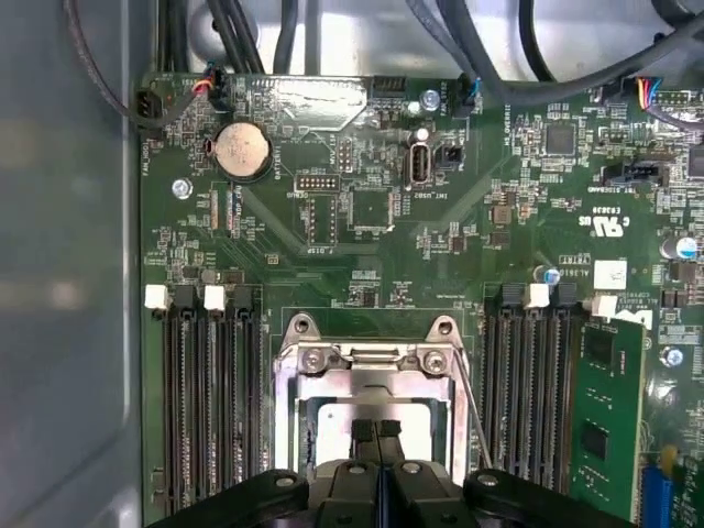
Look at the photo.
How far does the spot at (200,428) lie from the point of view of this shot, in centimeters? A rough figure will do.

17 cm from the camera.

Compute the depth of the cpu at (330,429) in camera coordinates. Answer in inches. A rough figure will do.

Looks like 6 in.

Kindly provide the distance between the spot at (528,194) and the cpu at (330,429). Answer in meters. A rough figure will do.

approx 0.12 m

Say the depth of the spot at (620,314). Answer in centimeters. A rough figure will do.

I'd estimate 17 cm.

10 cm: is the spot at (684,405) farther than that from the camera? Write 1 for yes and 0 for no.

1

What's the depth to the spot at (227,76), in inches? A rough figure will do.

It's 6 in away.

